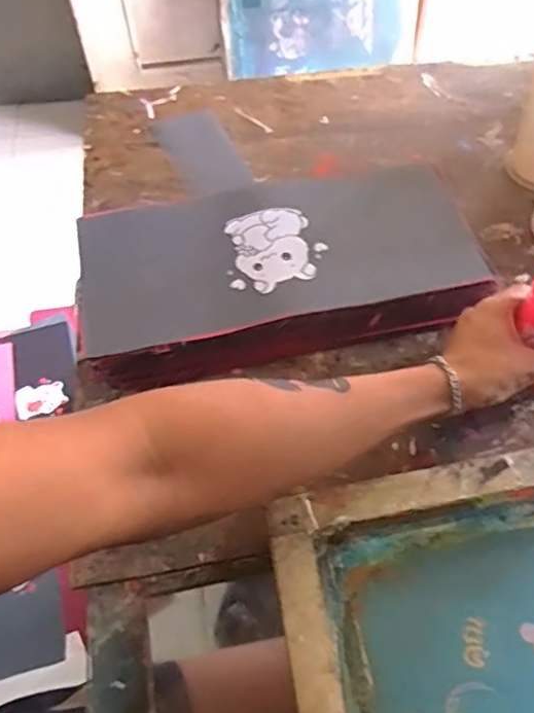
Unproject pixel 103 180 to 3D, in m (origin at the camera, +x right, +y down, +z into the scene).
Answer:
(-0.176, -0.191, 0.687)

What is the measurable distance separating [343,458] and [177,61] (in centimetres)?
141.2

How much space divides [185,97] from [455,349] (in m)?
0.514

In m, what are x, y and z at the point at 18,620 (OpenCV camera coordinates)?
(-0.428, 0.460, 1.088)

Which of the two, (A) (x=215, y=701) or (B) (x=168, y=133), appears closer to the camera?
(A) (x=215, y=701)

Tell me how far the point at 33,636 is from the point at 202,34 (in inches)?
52.87

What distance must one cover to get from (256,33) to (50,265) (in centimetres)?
95.8

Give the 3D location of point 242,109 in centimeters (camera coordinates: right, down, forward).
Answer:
(-2.8, -30.2, 76.1)

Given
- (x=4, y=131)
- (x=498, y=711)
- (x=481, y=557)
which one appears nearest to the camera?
(x=498, y=711)

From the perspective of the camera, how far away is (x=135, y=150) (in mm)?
715

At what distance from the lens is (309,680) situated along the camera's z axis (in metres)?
0.371

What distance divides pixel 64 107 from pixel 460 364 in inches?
65.44

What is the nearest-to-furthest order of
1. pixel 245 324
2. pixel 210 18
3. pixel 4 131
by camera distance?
pixel 245 324 < pixel 210 18 < pixel 4 131

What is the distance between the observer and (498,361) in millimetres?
440

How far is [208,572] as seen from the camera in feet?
1.504

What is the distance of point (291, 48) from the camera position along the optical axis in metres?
1.431

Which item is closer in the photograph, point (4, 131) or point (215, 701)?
point (215, 701)

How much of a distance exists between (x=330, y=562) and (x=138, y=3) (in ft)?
4.492

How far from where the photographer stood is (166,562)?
1.511ft

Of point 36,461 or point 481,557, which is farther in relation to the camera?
point 481,557

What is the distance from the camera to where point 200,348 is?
0.514m

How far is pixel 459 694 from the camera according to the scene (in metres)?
0.392

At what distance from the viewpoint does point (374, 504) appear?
16.92 inches
